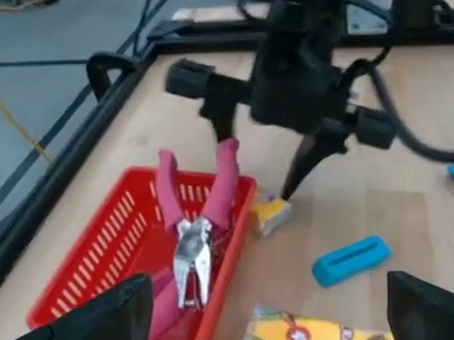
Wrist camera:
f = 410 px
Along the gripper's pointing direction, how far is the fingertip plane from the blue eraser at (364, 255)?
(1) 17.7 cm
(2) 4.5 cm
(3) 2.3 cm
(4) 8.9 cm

1

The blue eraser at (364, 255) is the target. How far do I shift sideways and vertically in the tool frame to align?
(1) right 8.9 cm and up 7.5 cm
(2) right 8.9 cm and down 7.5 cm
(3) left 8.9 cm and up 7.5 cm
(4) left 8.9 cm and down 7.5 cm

2

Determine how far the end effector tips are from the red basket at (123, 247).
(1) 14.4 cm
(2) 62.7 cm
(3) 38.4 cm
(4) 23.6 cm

4

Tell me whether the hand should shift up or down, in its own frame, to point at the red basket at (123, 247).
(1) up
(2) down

2

